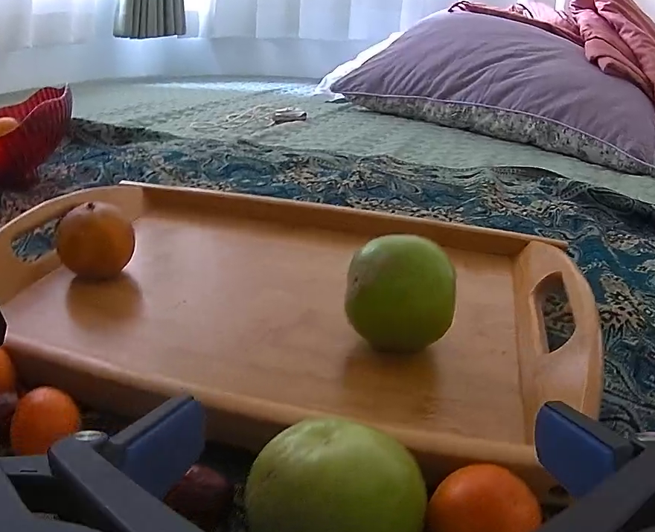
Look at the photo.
### What is the distance between the camera and the point at (194, 34), in cm?
181.5 centimeters.

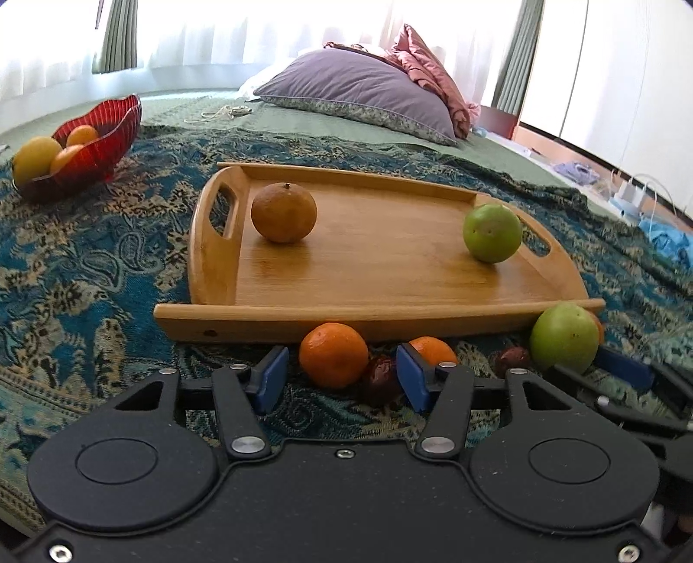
### What is the distance between the camera and the point at (182, 66), in cm?
125.5 centimeters.

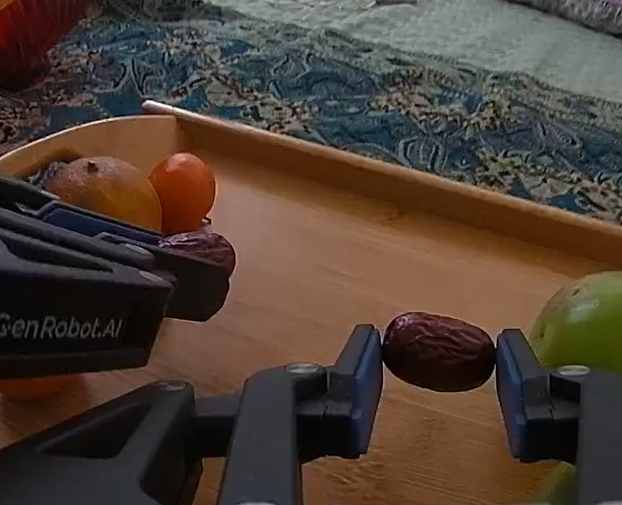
### What is the distance between the camera and the point at (495, 502), in cm?
16.9 centimeters.

